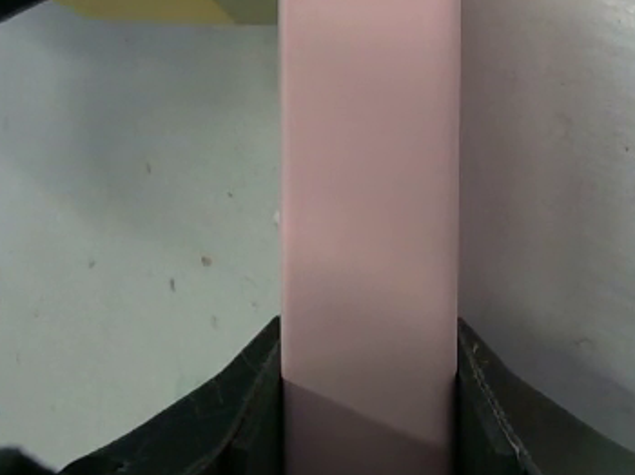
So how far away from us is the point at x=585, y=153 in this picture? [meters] 0.130
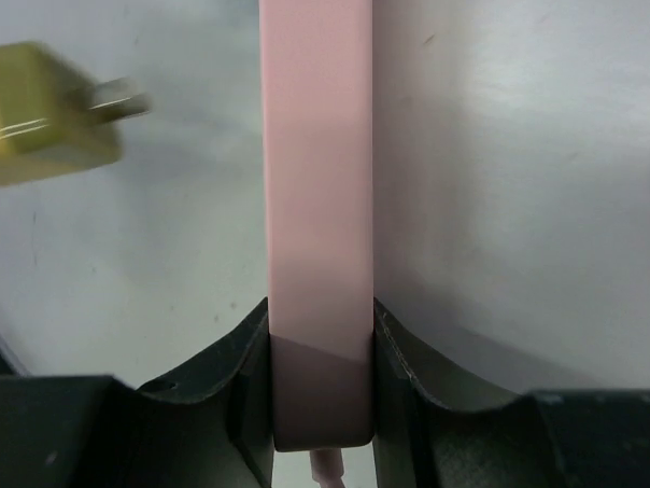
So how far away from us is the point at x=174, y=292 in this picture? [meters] 0.219
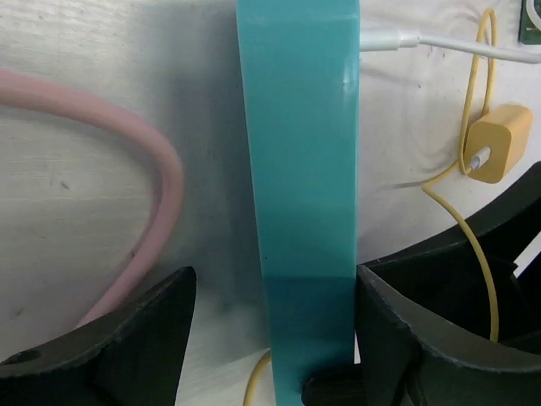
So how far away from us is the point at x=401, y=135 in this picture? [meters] 0.214
